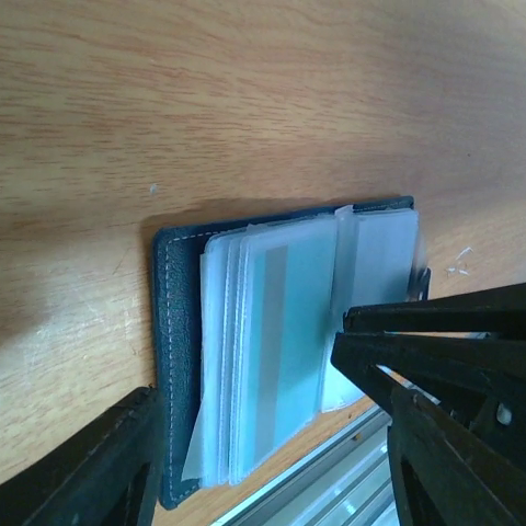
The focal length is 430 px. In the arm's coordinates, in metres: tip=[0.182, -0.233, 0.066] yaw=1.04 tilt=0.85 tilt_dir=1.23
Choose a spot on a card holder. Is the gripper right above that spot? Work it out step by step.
Card holder: pixel (179, 246)
Spot straight below the gripper: (139, 330)
Gap right in the image ≈ 0.011 m
Gap up in the image ≈ 0.026 m
Image right, in the arm's axes = (cos(yaw), sin(yaw)) = (cos(1.04), sin(1.04)) = (0.506, 0.862)
Image up, in the arm's axes = (-sin(yaw), cos(yaw)) = (-0.862, 0.506)
Move = gap right × image right + gap up × image up = 0.011 × (0.506, 0.862) + 0.026 × (-0.862, 0.506) = (-0.017, 0.023) m
New position = tip + move = (0.182, -0.233) + (-0.017, 0.023) = (0.165, -0.210) m
Distance to move = √((-0.017)² + 0.023²) = 0.029 m
Lined up (within 0.02 m)? 0.029 ≥ 0.02, so no
